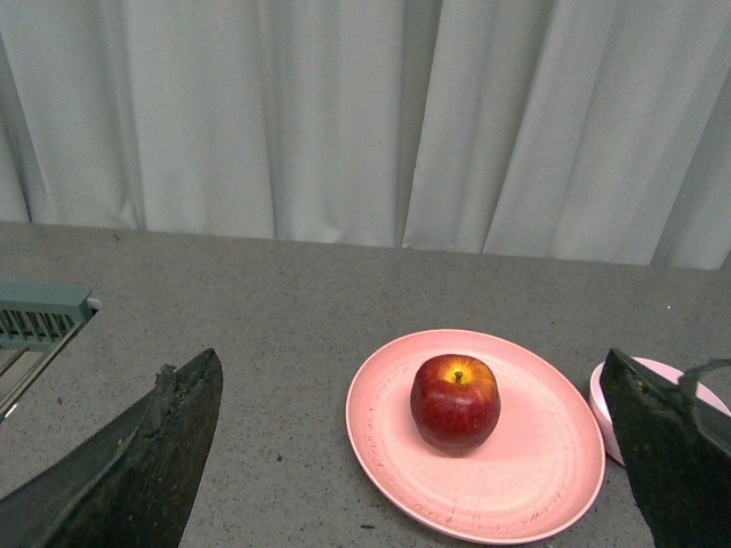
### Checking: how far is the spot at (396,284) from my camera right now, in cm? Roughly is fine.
63 cm from the camera.

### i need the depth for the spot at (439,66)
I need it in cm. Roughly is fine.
55 cm.

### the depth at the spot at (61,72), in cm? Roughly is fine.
Its depth is about 60 cm.

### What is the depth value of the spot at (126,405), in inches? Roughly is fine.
Roughly 17 in from the viewpoint.

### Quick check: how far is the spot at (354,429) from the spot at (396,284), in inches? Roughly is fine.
About 11 in, straight-line.

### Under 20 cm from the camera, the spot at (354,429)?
no

